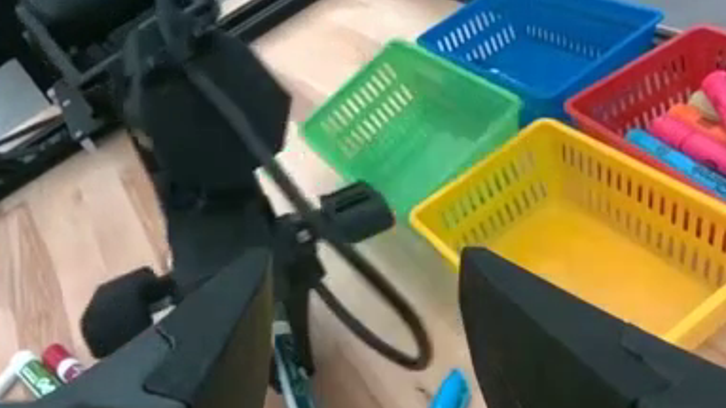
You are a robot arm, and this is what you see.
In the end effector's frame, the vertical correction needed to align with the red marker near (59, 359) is 24 centimetres down.
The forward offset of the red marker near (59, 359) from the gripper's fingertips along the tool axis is 28 centimetres.
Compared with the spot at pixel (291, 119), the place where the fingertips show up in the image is lower.
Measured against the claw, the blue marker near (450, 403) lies right.
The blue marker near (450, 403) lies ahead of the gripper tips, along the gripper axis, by 16 centimetres.
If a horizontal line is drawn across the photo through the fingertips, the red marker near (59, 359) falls below it.
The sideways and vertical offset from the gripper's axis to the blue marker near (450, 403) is 7 centimetres to the right and 18 centimetres down.
